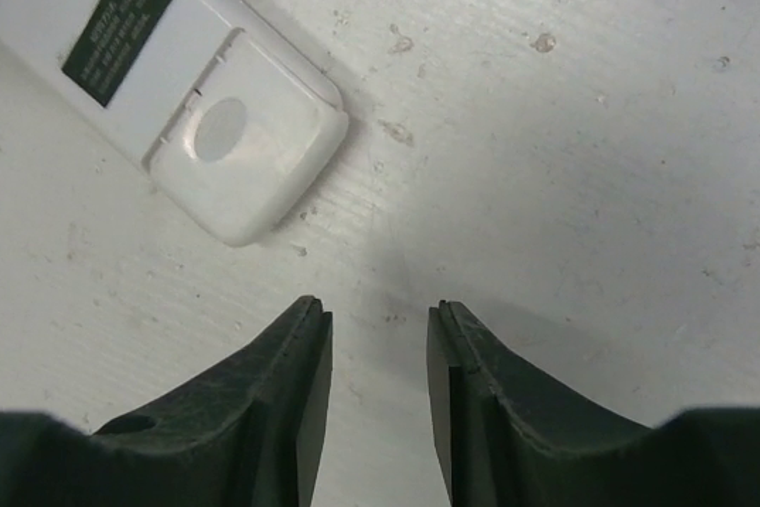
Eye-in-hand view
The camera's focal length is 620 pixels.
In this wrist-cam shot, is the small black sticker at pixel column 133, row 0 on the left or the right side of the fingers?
Left.
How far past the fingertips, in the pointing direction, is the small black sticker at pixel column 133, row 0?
About 2.6 inches.
